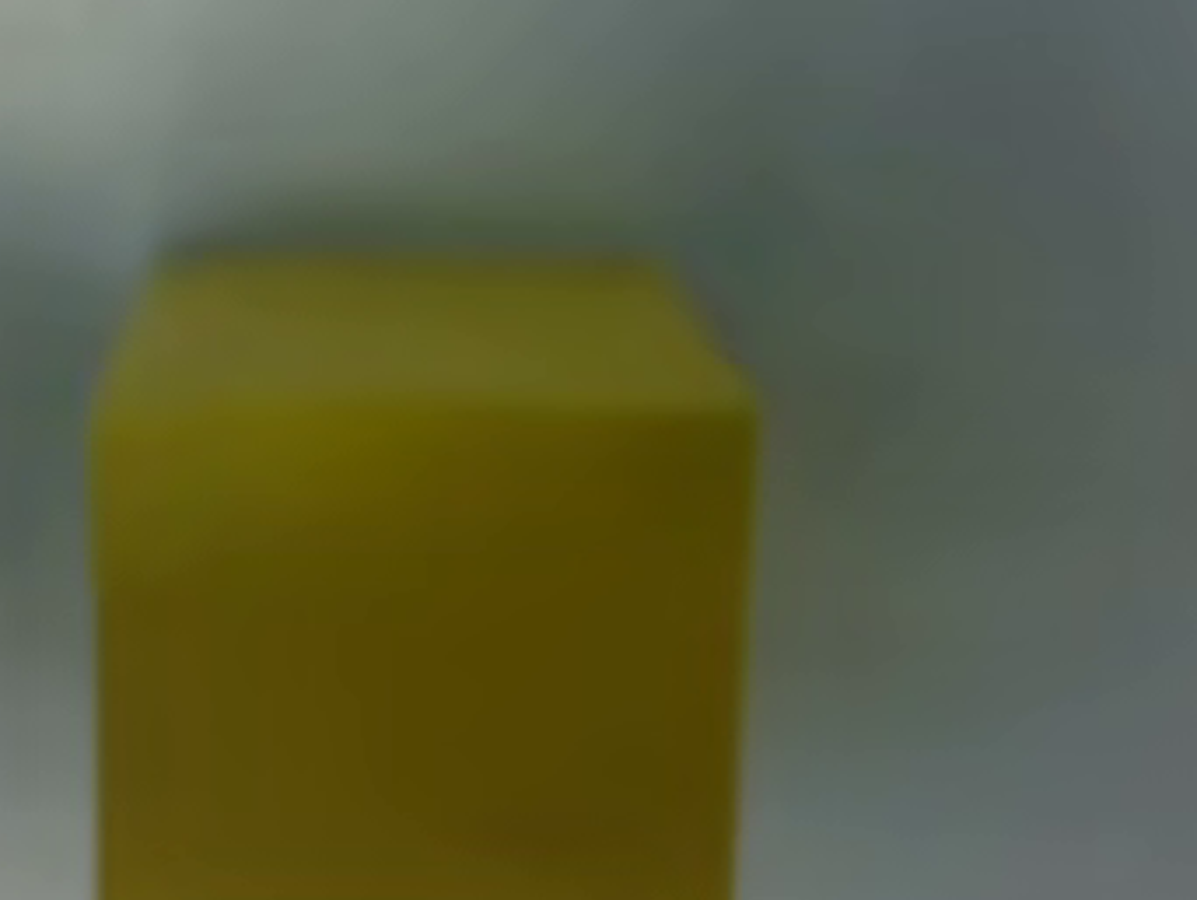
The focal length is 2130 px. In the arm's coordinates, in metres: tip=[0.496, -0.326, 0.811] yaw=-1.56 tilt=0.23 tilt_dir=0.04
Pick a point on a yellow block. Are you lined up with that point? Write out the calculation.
Yellow block: at (421, 502)
Where the gripper would land: (470, 772)
Gap right in the image ≈ -0.003 m
Gap up in the image ≈ 0.017 m
Image right, in the arm's axes = (cos(yaw), sin(yaw)) = (cos(-1.56), sin(-1.56)) = (0.011, -1.000)
Image up, in the arm's axes = (-sin(yaw), cos(yaw)) = (1.000, 0.011)
Move = gap right × image right + gap up × image up = -0.003 × (0.011, -1.000) + 0.017 × (1.000, 0.011) = (0.017, 0.003) m
Target = tip + move = (0.496, -0.326) + (0.017, 0.003) = (0.513, -0.323) m
Length of the move = √(0.017² + 0.003²) = 0.017 m
Lined up (within 0.02 m)? 0.017 < 0.02, so yes
